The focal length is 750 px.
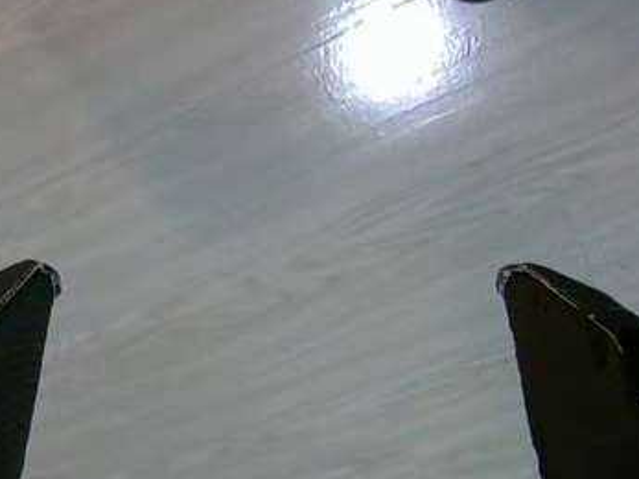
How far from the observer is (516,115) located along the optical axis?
0.61 m

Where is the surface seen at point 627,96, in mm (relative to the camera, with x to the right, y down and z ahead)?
(235, -111, 607)

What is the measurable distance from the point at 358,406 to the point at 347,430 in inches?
1.29

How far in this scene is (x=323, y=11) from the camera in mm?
572

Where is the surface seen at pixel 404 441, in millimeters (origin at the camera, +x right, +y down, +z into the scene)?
(82, 201, 774)

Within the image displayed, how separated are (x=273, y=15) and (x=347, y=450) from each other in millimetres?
442

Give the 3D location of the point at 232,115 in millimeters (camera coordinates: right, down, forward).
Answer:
(-71, -102, 609)

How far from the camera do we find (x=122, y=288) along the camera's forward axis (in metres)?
0.68

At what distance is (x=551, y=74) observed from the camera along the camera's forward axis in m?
0.60

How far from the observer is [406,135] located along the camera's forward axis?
621 mm

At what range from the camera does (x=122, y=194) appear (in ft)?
2.10

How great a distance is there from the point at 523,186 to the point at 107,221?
356 mm

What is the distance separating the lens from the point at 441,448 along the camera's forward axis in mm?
778

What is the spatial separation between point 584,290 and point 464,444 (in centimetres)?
71.4

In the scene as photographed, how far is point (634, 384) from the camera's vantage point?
8.2 centimetres

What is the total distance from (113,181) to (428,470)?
43.4 centimetres

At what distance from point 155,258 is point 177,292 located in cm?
3.9

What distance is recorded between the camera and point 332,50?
0.59 metres
